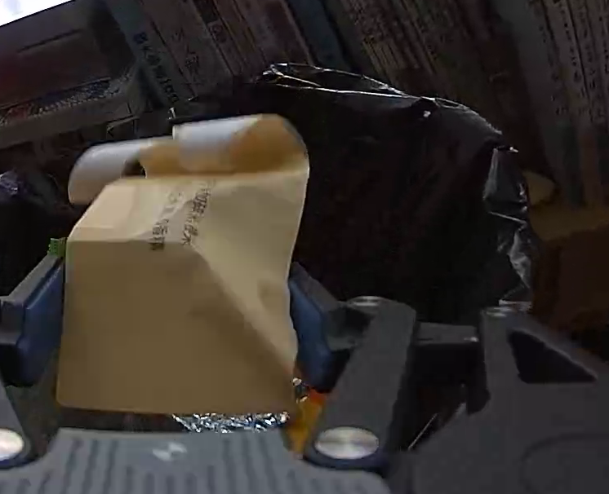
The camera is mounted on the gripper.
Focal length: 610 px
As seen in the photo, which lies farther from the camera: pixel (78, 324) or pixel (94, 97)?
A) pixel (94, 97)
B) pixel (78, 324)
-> A) pixel (94, 97)
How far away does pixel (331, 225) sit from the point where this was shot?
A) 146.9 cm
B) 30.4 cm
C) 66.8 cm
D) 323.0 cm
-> B) 30.4 cm
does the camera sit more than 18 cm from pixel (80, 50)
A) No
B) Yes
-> B) Yes
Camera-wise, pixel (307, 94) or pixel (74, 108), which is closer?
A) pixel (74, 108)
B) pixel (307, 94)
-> B) pixel (307, 94)
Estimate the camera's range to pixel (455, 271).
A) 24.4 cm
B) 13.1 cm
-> A) 24.4 cm
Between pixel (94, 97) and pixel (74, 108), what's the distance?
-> 1.4 cm
